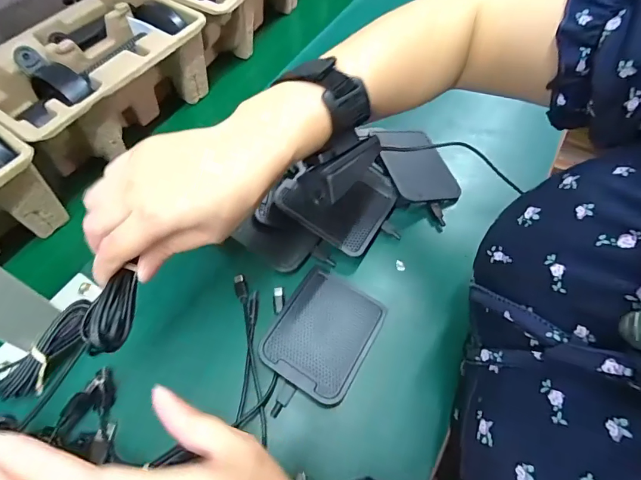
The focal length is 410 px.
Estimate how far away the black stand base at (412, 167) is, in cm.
46.2
